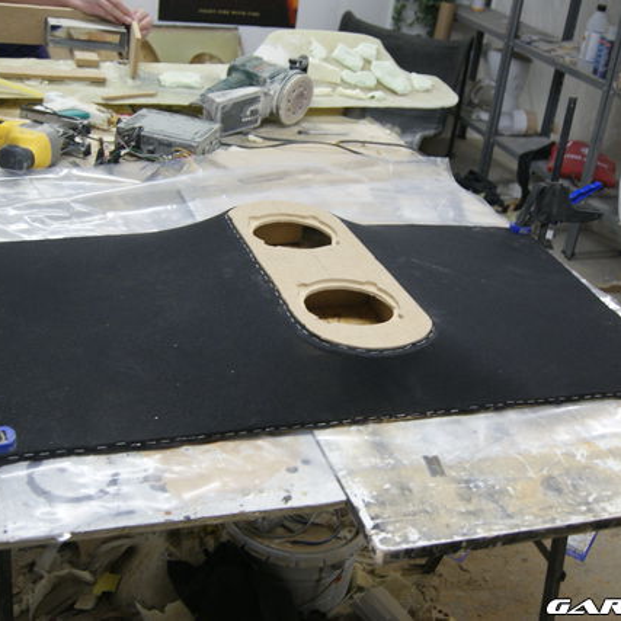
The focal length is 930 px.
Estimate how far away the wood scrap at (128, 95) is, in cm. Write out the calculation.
Edges: (100, 99), (157, 94)
True size across the view ≈ 12.4 cm
Size in pixels = √((157 - 100)² + (99 - 94)²) = 57 px
Depth = focal length · true size / size in pixels = 930 · 12.4 / 57 = 202.3 cm
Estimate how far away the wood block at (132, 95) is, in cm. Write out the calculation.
Edges: (100, 99), (157, 94)
True size across the view ≈ 12.4 cm
Size in pixels = √((157 - 100)² + (99 - 94)²) = 57 px
Depth = focal length · true size / size in pixels = 930 · 12.4 / 57 = 202.3 cm
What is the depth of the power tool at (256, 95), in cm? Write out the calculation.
Edges: (199, 101), (313, 84)
True size across the view ≈ 28.0 cm
Size in pixels = √((313 - 199)² + (101 - 84)²) = 115 px
Depth = focal length · true size / size in pixels = 930 · 28.0 / 115 = 226.4 cm
